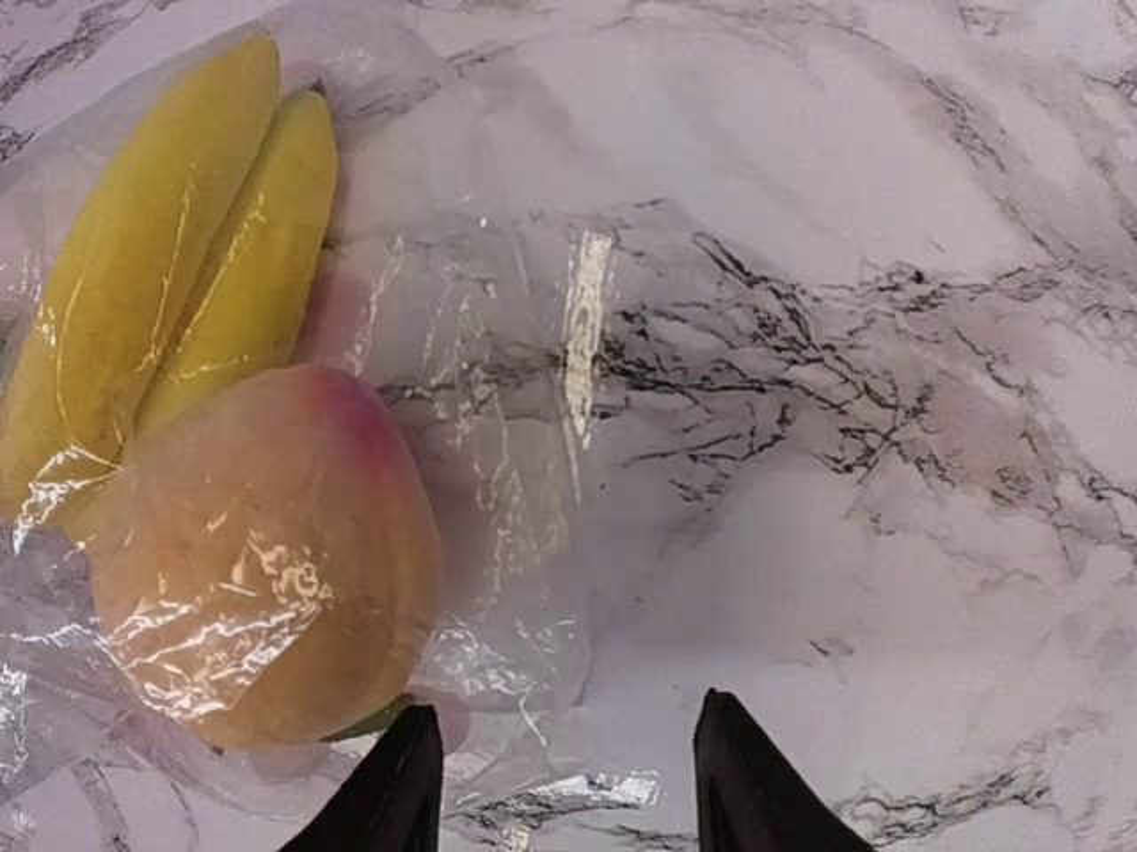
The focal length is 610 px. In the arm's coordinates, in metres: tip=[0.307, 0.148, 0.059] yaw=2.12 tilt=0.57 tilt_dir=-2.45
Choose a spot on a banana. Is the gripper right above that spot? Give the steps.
Banana: pixel (242, 315)
Going straight down, the gripper lands at: (583, 642)
Offset right in the image ≈ -0.080 m
Offset up in the image ≈ 0.080 m
Image right, in the arm's axes = (cos(yaw), sin(yaw)) = (cos(2.12), sin(2.12)) = (-0.522, 0.853)
Image up, in the arm's axes = (-sin(yaw), cos(yaw)) = (-0.853, -0.522)
Move = offset right × image right + offset up × image up = -0.080 × (-0.522, 0.853) + 0.080 × (-0.853, -0.522) = (-0.026, -0.110) m
New position = tip + move = (0.307, 0.148) + (-0.026, -0.110) = (0.281, 0.038) m
Length of the move = √((-0.026)² + (-0.110)²) = 0.113 m
Lined up (within 0.02 m)? 0.113 ≥ 0.02, so no
